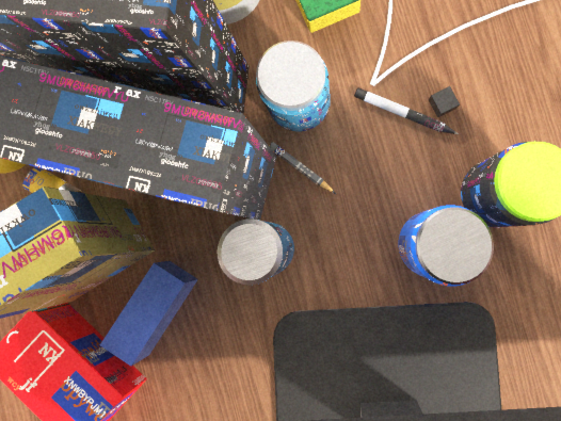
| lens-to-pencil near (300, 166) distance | 24.7 inches. |
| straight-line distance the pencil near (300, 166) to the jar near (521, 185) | 9.1 inches. |
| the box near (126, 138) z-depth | 16.6 inches. |
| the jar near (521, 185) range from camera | 18.6 inches. |
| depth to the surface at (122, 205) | 24.8 inches. |
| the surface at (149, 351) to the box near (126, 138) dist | 11.1 inches. |
